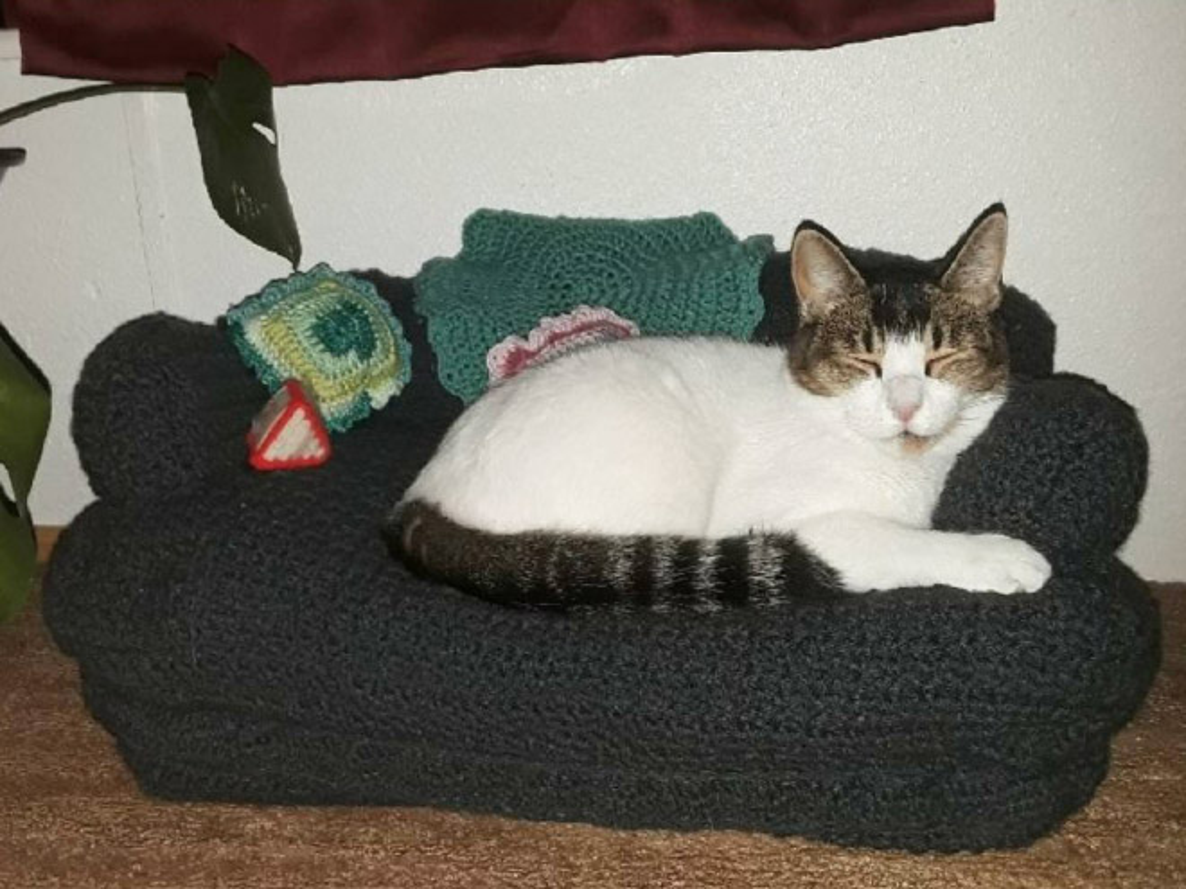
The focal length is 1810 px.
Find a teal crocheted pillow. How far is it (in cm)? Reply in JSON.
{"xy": [584, 279], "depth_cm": 133.3}
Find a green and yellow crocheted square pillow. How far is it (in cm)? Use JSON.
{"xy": [324, 342], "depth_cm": 128.3}
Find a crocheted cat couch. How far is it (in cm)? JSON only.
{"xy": [584, 704], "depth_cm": 107.1}
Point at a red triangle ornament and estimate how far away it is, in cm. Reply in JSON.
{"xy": [288, 431], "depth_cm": 123.5}
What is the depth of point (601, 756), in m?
1.09
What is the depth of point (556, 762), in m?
1.10
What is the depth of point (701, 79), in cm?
139.4
